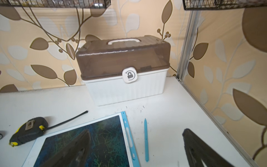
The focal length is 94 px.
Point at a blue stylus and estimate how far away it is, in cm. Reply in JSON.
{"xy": [146, 139], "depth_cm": 27.8}
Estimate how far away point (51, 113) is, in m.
0.378
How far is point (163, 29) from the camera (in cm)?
45.5
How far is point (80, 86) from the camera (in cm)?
52.4
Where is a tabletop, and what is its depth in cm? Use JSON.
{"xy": [166, 101], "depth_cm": 39.9}
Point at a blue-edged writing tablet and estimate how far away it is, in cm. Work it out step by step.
Position in the image: (110, 137)
Edges: (37, 139), (132, 139)
Span in the image = 132 - 37 = 95 px
Physical span ≈ 30.2 cm
Depth = focal length * physical span / span in the image = 94 * 30.2 / 95 = 29.9 cm
